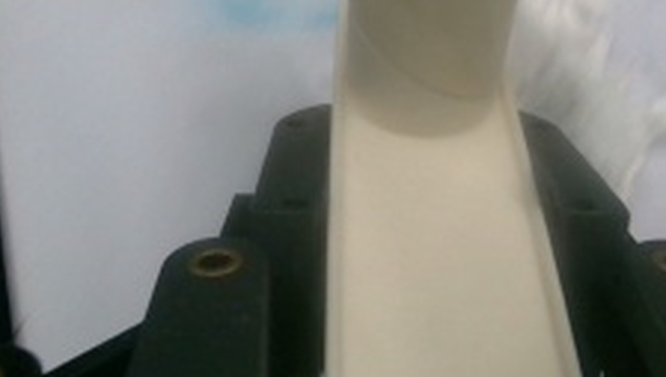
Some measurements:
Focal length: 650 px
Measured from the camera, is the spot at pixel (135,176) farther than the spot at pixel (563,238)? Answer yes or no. yes
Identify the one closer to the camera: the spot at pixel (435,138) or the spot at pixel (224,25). the spot at pixel (435,138)
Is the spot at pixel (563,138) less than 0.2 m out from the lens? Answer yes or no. yes
